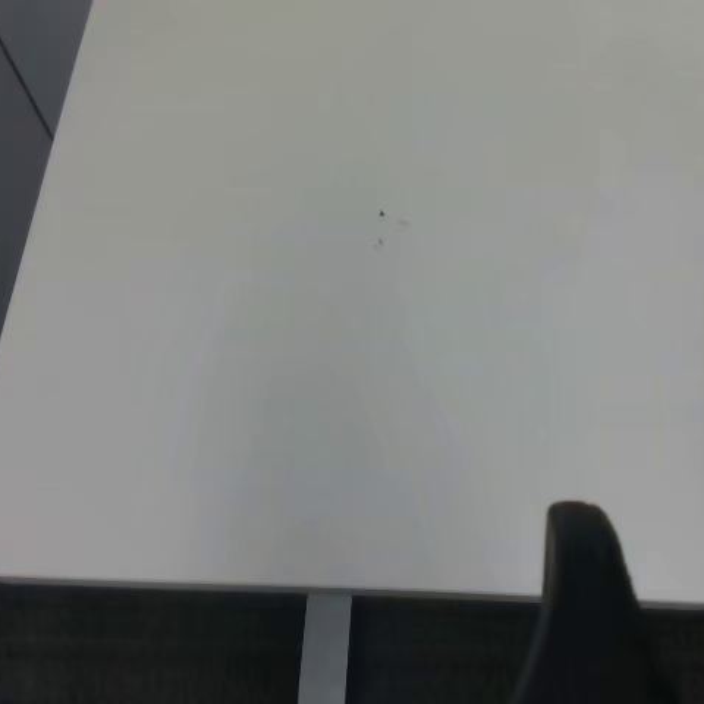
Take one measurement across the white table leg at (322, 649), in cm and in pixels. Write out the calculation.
Physical span ≈ 6.5 cm
Opposite edges: (303, 648), (348, 651)
Apparent span = √((348 − 303)² + (651 − 648)²) = 45 px
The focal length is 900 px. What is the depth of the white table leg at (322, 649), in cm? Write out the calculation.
Depth = focal length × physical span / apparent span = 900 × 6.5 / 45 = 130.0 cm
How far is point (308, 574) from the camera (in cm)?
48.4
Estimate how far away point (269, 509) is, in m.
0.501
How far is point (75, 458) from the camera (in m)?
0.515
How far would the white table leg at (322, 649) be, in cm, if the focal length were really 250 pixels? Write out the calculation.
Depth = focal length × physical span / apparent span = 250 × 6.5 / 45 = 36.1 cm
